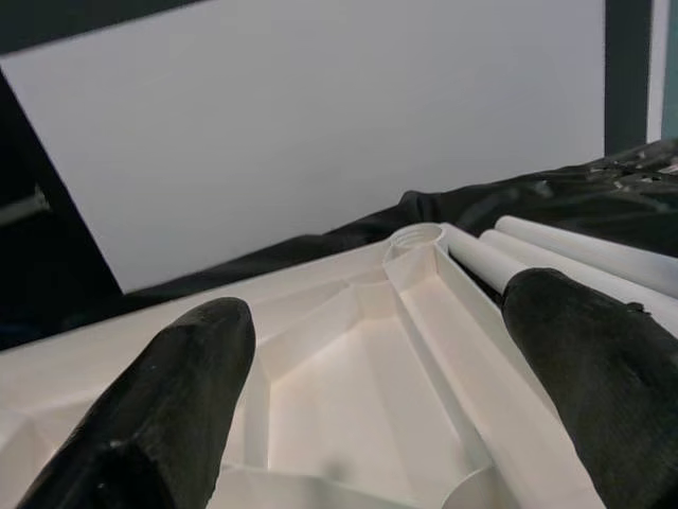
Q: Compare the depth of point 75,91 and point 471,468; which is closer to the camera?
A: Point 471,468 is nearer the lens.
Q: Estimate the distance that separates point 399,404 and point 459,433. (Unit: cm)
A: Somewhere around 4.1 cm.
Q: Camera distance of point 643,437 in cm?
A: The depth is 6.2 cm.
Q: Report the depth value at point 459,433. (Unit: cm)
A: 22.6 cm from the camera.
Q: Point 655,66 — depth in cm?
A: Its depth is about 64.0 cm.
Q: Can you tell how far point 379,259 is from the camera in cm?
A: It's 38.5 cm away.
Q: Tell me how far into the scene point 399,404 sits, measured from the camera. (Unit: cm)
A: It's about 25.7 cm away.
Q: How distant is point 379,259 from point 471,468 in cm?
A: 20.8 cm
